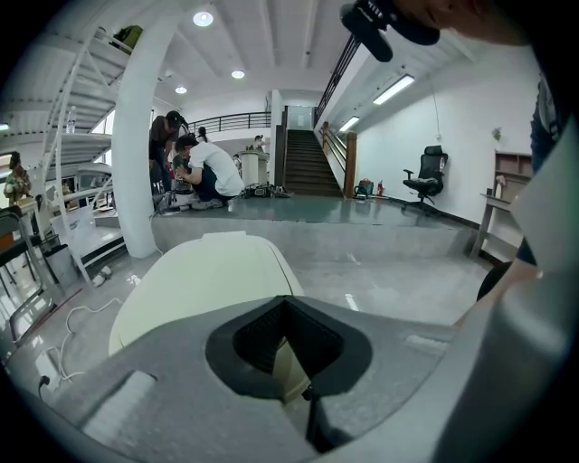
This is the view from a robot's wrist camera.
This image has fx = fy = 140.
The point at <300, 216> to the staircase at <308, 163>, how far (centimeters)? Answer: 286 cm.
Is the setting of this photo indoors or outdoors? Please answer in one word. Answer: Indoors
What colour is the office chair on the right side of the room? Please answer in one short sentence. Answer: The office chair is black.
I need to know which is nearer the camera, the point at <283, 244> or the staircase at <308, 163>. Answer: The point at <283, 244>.
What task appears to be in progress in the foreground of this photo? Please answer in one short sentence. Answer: The exact task is unclear, but the device is positioned next to a large, pale object with a smooth, rounded surface.
